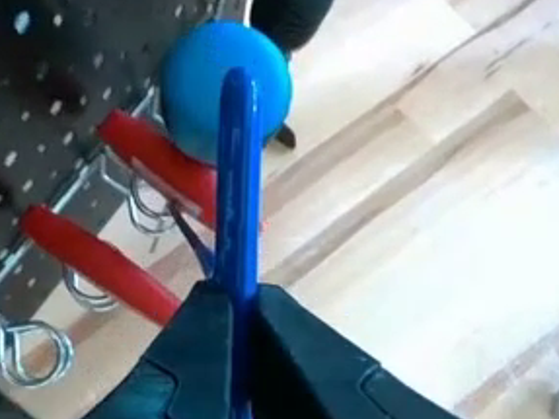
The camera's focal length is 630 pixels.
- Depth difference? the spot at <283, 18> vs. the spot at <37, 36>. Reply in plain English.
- Around 3.7 centimeters, I think.
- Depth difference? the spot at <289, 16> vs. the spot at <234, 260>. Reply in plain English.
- Around 12.7 centimeters, I think.
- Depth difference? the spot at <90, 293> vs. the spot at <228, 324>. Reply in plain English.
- Around 27.4 centimeters, I think.
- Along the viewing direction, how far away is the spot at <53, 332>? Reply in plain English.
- It's about 32.9 centimeters away.
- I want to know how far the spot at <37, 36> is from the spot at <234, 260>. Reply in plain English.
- The distance is about 13.0 centimeters.
